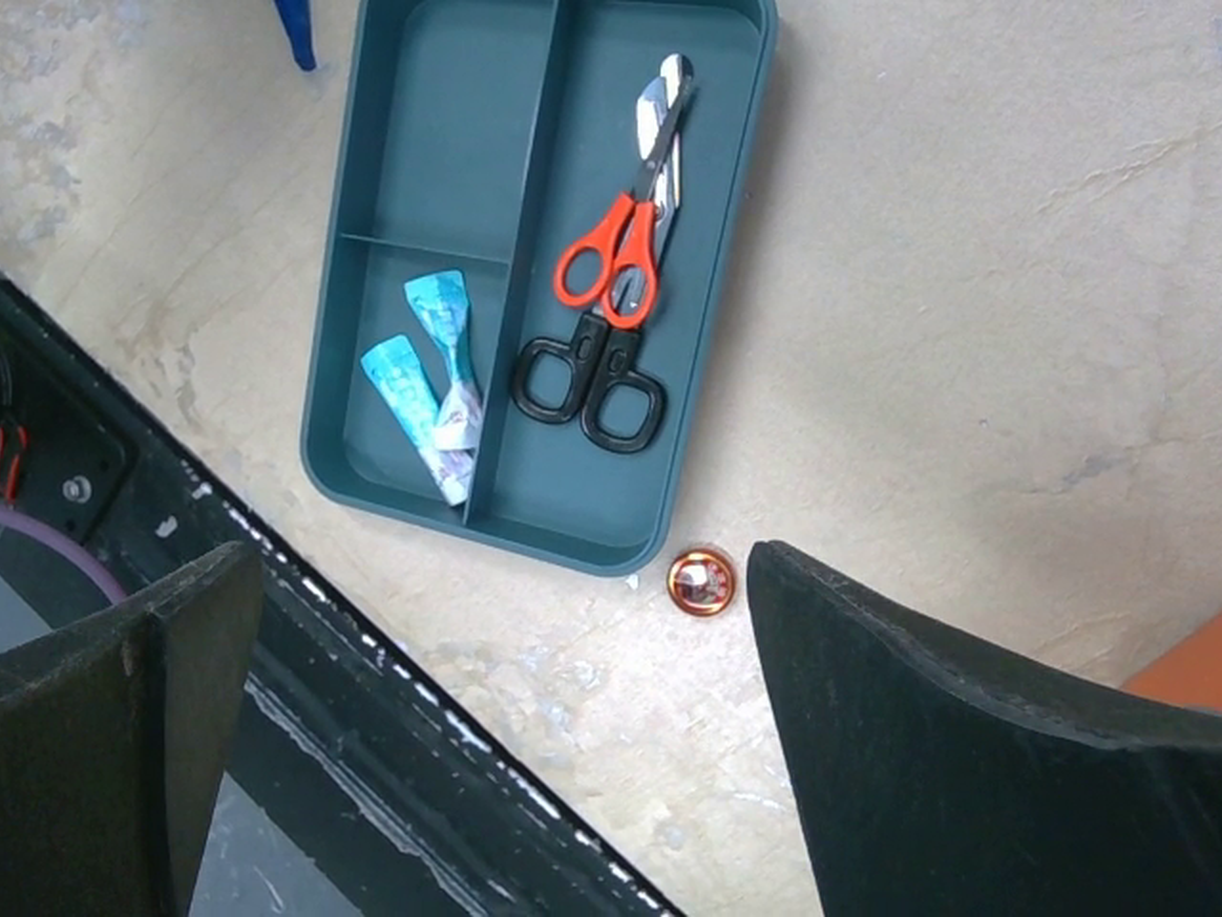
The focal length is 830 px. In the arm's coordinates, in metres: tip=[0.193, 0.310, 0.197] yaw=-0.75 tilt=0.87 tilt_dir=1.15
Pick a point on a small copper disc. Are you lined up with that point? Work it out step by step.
Small copper disc: pixel (701, 583)
Where the gripper would land if it went straight down: (666, 478)
Gap right in the picture ≈ 0.011 m
Gap up in the picture ≈ -0.042 m
Picture right, in the arm's axes = (cos(yaw), sin(yaw)) = (cos(-0.75), sin(-0.75)) = (0.732, -0.682)
Picture up, in the arm's axes = (-sin(yaw), cos(yaw)) = (0.682, 0.732)
Move = gap right × picture right + gap up × picture up = 0.011 × (0.732, -0.682) + (-0.042) × (0.682, 0.732) = (-0.021, -0.038) m
New position = tip + move = (0.193, 0.310) + (-0.021, -0.038) = (0.172, 0.272) m
Length of the move = √((-0.021)² + (-0.038)²) = 0.043 m
Lined up (within 0.02 m)? 0.043 ≥ 0.02, so no
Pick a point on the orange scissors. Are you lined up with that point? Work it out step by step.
Orange scissors: pixel (623, 247)
Where the gripper would land if it went straight down: (666, 478)
Gap right in the picture ≈ -0.021 m
Gap up in the picture ≈ 0.086 m
Picture right, in the arm's axes = (cos(yaw), sin(yaw)) = (cos(-0.75), sin(-0.75)) = (0.732, -0.682)
Picture up, in the arm's axes = (-sin(yaw), cos(yaw)) = (0.682, 0.732)
Move = gap right × picture right + gap up × picture up = -0.021 × (0.732, -0.682) + 0.086 × (0.682, 0.732) = (0.043, 0.077) m
New position = tip + move = (0.193, 0.310) + (0.043, 0.077) = (0.236, 0.387) m
Length of the move = √(0.043² + 0.077²) = 0.088 m
Lined up (within 0.02 m)? 0.088 ≥ 0.02, so no
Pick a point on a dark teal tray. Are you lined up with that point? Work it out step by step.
Dark teal tray: pixel (487, 148)
Where the gripper would land if it went straight down: (666, 478)
Gap right in the picture ≈ -0.077 m
Gap up in the picture ≈ 0.129 m
Picture right, in the arm's axes = (cos(yaw), sin(yaw)) = (cos(-0.75), sin(-0.75)) = (0.732, -0.682)
Picture up, in the arm's axes = (-sin(yaw), cos(yaw)) = (0.682, 0.732)
Move = gap right × picture right + gap up × picture up = -0.077 × (0.732, -0.682) + 0.129 × (0.682, 0.732) = (0.032, 0.147) m
New position = tip + move = (0.193, 0.310) + (0.032, 0.147) = (0.225, 0.457) m
Length of the move = √(0.032² + 0.147²) = 0.150 m
Lined up (within 0.02 m)? 0.150 ≥ 0.02, so no
